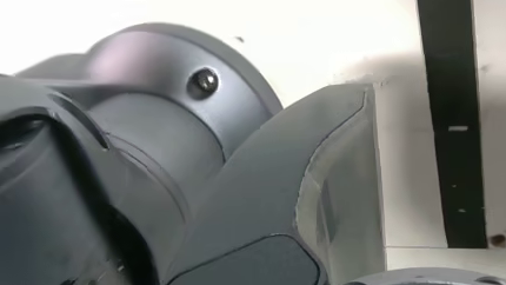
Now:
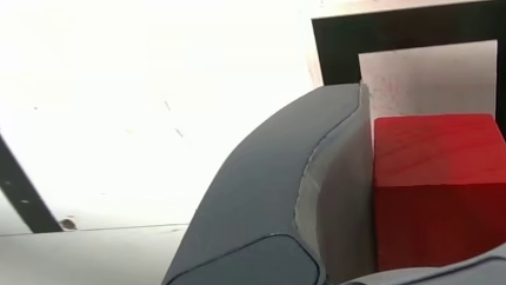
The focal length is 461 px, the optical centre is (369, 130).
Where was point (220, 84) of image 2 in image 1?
out of view
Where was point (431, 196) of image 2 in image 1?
out of view
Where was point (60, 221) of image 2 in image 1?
[491, 237]
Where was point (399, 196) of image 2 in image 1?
out of view
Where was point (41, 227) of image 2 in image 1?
[462, 242]
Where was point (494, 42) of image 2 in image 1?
out of view
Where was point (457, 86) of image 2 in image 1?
out of view
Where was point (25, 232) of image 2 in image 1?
[439, 245]
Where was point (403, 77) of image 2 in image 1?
out of view
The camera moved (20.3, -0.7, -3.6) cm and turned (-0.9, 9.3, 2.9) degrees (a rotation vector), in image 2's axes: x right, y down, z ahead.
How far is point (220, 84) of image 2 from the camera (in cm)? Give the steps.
Same point in image 1: out of view, so can't triangulate
Depth by eye ≈ 21.5 cm
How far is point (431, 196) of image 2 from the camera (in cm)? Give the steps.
Same point in image 1: out of view, so can't triangulate
Depth by eye ≈ 11.9 cm
